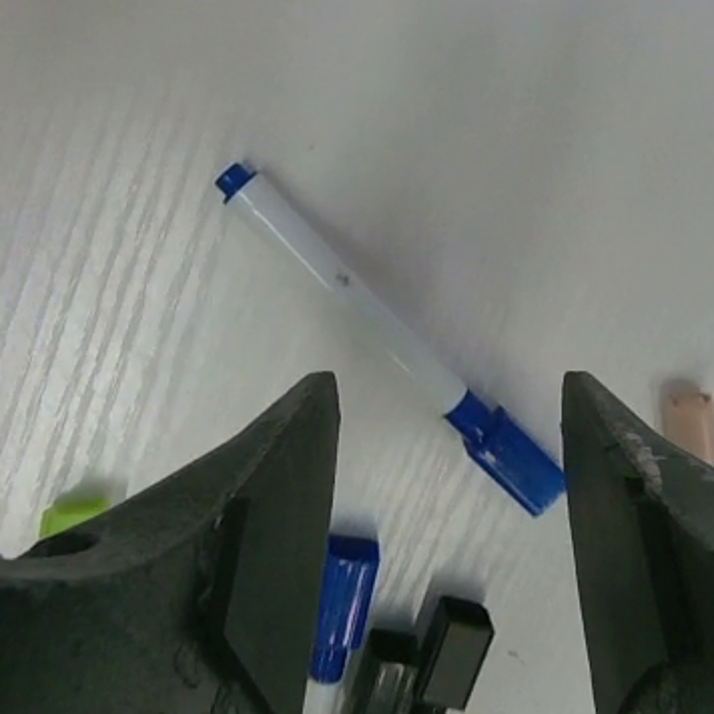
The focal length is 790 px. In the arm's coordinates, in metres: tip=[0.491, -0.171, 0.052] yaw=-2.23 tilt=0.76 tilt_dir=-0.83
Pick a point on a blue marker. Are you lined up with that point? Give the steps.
Blue marker: pixel (360, 301)
Going straight down, the gripper lands at: (427, 357)
Offset right in the image ~ -0.015 m
Offset up in the image ~ 0.013 m
Image right, in the arm's axes = (cos(yaw), sin(yaw)) = (cos(-2.23), sin(-2.23)) = (-0.612, -0.790)
Image up, in the arm's axes = (-sin(yaw), cos(yaw)) = (0.790, -0.612)
Move = offset right * image right + offset up * image up = -0.015 * (-0.612, -0.790) + 0.013 * (0.790, -0.612) = (0.019, 0.004) m
Goal = tip + move = (0.491, -0.171) + (0.019, 0.004) = (0.510, -0.167) m
Distance to move = sqrt(0.019**2 + 0.004**2) = 0.019 m
Lined up (within 0.02 m)? 0.019 < 0.02, so yes
